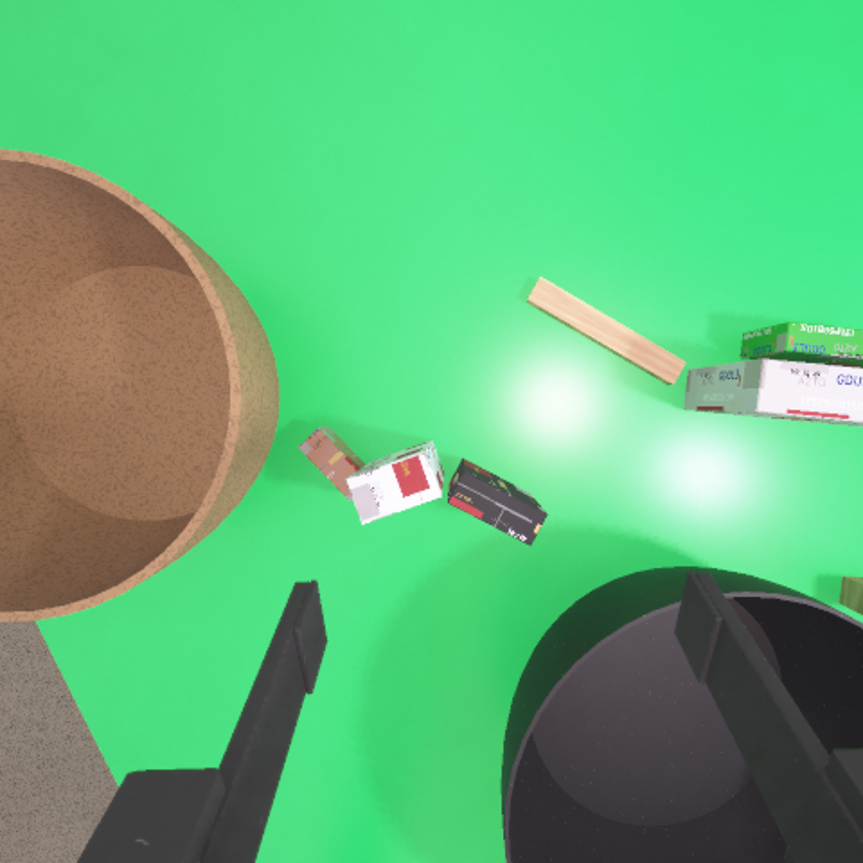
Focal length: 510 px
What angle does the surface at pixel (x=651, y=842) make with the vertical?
about 28 deg
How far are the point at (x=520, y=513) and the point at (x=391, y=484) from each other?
about 7.8 centimeters
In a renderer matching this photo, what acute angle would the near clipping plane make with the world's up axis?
about 86 deg
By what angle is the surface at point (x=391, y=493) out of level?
about 0 deg
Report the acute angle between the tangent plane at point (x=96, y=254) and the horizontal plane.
about 71 deg
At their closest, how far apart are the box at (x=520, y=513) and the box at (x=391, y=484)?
about 0.6 centimeters
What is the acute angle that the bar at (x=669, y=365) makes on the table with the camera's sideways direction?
about 29 deg
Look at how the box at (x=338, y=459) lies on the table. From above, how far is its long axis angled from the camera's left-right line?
about 47 deg
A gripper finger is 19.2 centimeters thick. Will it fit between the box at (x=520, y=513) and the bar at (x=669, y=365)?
nope
